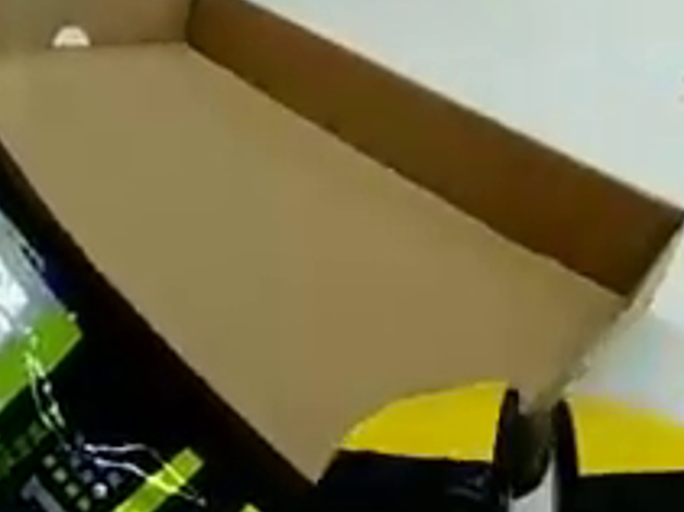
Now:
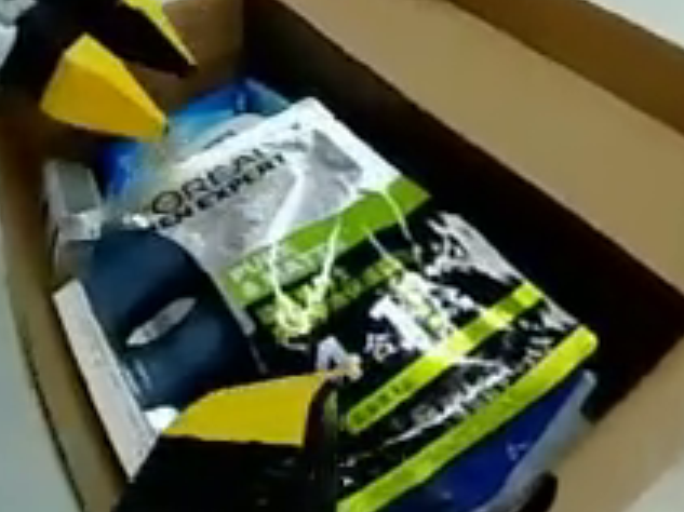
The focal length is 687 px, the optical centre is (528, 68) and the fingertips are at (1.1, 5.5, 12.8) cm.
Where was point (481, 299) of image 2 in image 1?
[143, 465]
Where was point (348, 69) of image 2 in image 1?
[20, 172]
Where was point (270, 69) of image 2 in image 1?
out of view
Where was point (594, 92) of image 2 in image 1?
[339, 149]
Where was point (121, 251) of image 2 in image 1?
out of view
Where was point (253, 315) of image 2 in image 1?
out of view
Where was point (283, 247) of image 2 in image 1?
out of view
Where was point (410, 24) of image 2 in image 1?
[127, 92]
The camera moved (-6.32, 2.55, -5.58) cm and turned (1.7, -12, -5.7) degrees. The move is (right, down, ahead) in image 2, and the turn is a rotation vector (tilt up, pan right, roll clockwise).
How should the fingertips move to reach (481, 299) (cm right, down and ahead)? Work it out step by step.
Match in image 1: (143, 465)
Lens distortion: too large to triangulate
Estimated depth ~ 19.4 cm
Right of the camera ~ -1.4 cm
Down from the camera ~ 6.8 cm
From the fingertips = (right, down, depth) - fingertips = (-1.4, 6.8, 19.4) - (1.1, 5.5, 12.8) = (-2.5, 1.3, 6.6) cm
Between the fingers? no
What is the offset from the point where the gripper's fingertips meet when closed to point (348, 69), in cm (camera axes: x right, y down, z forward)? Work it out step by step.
Match in image 1: (20, 172)
Lens distortion: too large to triangulate
Estimated depth ~ 27.3 cm
Right of the camera ~ -7.3 cm
Down from the camera ~ 0.0 cm
From the fingertips = (right, down, depth) - fingertips = (-7.3, 0.0, 27.3) - (1.1, 5.5, 12.8) = (-8.4, -5.5, 14.5) cm
Between the fingers? no
